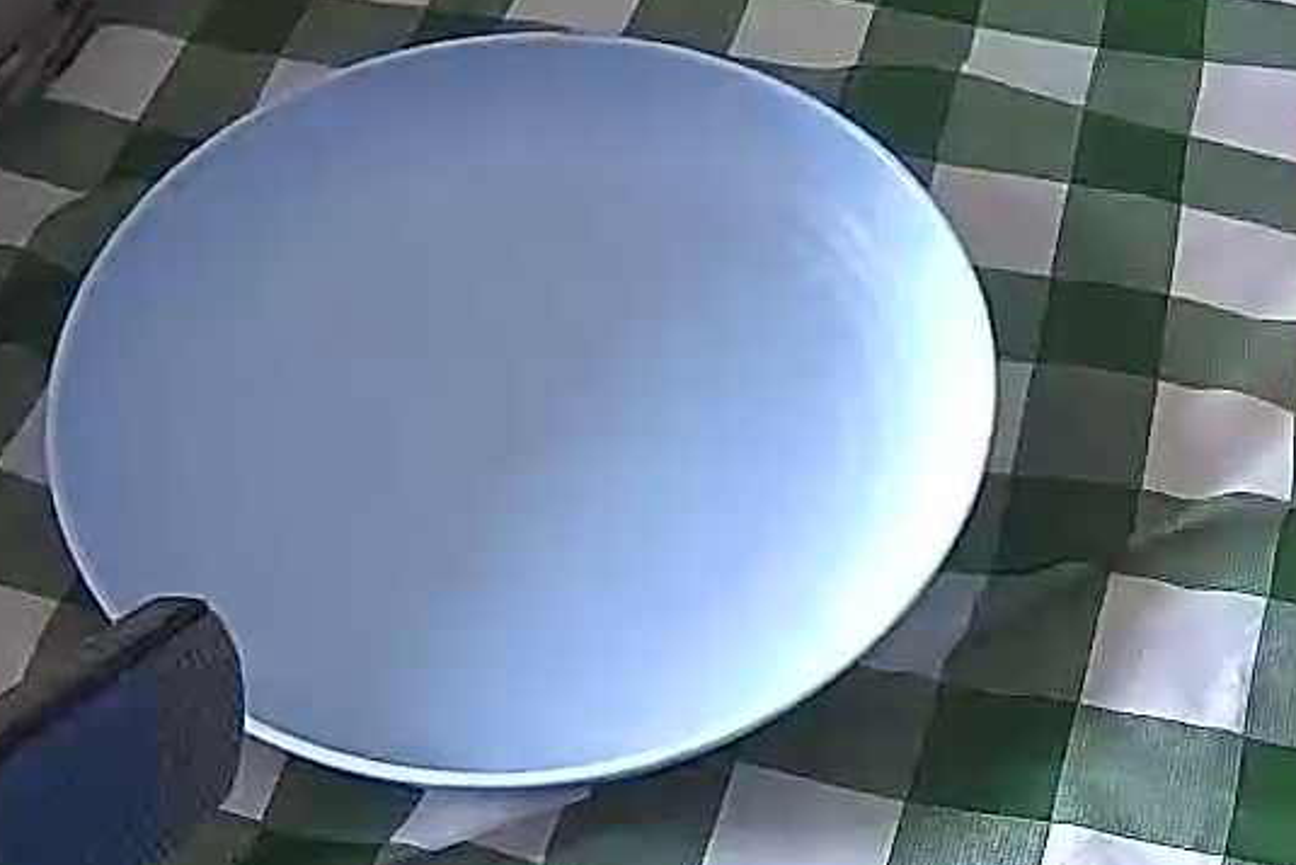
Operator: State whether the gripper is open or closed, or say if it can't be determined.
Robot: Can't tell; only one finger is visible.
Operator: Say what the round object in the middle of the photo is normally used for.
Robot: Serving or holding food.
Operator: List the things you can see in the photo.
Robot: A light blue plate, a green and white checkered cloth, and a dark gripper finger at the lower left.
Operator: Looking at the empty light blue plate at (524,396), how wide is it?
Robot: roughly 19.2cm
